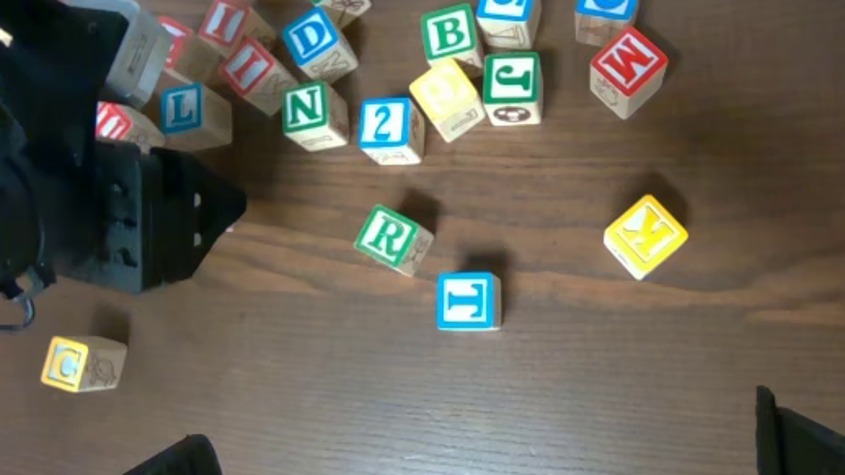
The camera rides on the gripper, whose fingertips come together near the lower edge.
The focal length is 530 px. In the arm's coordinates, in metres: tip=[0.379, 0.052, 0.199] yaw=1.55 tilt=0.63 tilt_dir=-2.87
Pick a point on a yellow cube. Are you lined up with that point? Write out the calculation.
Yellow cube: pixel (85, 358)
Going straight down, the gripper lands at: (551, 401)
Gap right in the image: about -0.285 m
Gap up in the image: about 0.021 m
Image right, in the arm's axes = (cos(yaw), sin(yaw)) = (cos(1.55), sin(1.55)) = (0.021, 1.000)
Image up, in the arm's axes = (-sin(yaw), cos(yaw)) = (-1.000, 0.021)
Move = gap right * image right + gap up * image up = -0.285 * (0.021, 1.000) + 0.021 * (-1.000, 0.021) = (-0.027, -0.285) m
New position = tip + move = (0.379, 0.052) + (-0.027, -0.285) = (0.352, -0.233) m
Distance to move = sqrt((-0.027)^2 + (-0.285)^2) = 0.286 m
Lined up (within 0.02 m)? 0.286 >= 0.02, so no
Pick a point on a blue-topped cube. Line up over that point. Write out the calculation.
Blue-topped cube: pixel (467, 291)
Going straight down, the gripper lands at: (551, 401)
Gap right in the image: about -0.041 m
Gap up in the image: about 0.058 m
Image right, in the arm's axes = (cos(yaw), sin(yaw)) = (cos(1.55), sin(1.55)) = (0.021, 1.000)
Image up, in the arm's axes = (-sin(yaw), cos(yaw)) = (-1.000, 0.021)
Move = gap right * image right + gap up * image up = -0.041 * (0.021, 1.000) + 0.058 * (-1.000, 0.021) = (-0.059, -0.040) m
New position = tip + move = (0.379, 0.052) + (-0.059, -0.040) = (0.320, 0.012) m
Distance to move = sqrt((-0.059)^2 + (-0.040)^2) = 0.071 m
Lined up before the move (within 0.02 m)? 0.071 >= 0.02, so no
